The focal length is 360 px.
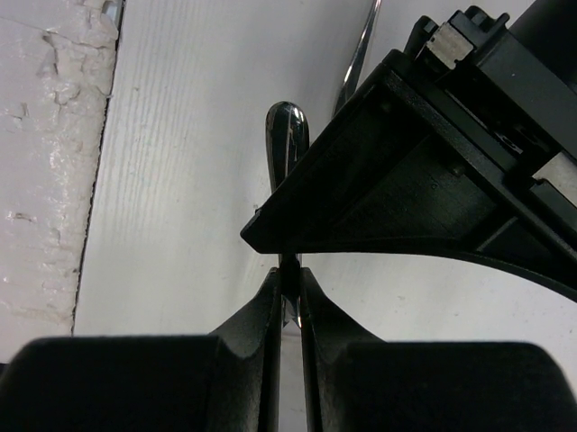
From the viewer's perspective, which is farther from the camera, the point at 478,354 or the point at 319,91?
the point at 319,91

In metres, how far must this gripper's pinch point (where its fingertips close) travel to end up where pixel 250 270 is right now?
0.15

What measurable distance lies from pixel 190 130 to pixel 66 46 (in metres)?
0.09

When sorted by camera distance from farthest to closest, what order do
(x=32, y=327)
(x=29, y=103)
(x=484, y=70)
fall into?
(x=32, y=327), (x=29, y=103), (x=484, y=70)

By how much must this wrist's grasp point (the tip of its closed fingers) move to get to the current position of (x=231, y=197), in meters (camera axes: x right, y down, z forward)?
(-0.048, -0.036, 0.121)

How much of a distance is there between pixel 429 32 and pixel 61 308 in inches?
11.84

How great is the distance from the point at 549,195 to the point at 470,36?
4.9 cm

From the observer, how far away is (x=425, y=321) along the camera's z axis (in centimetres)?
34.0

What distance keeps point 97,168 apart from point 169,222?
61 millimetres

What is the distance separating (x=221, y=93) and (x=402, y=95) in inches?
7.05

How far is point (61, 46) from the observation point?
218 mm

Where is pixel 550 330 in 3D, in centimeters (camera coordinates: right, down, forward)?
(27.2, 11.7, 37.4)

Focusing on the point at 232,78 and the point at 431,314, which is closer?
the point at 232,78

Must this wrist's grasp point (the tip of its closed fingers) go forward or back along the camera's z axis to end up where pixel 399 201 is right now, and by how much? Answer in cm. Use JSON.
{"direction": "back", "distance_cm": 3.3}

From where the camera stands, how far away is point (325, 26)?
0.24m

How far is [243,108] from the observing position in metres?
0.25

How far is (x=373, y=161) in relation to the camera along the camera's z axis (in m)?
0.11

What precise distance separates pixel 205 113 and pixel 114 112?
0.06 meters

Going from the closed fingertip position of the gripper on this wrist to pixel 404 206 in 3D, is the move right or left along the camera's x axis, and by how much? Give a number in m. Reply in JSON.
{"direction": "right", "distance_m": 0.037}

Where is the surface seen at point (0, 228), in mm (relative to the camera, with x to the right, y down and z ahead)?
(-205, 5, 243)

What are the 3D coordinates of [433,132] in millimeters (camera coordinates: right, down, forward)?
(39, -25, 99)

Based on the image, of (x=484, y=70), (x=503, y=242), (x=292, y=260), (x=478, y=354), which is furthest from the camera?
(x=292, y=260)

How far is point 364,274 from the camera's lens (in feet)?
1.02

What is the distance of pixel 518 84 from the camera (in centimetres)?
8.7

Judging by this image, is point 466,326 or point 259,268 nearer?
point 259,268

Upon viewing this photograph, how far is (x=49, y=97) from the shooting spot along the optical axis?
22.5 cm

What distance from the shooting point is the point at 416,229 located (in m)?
0.12
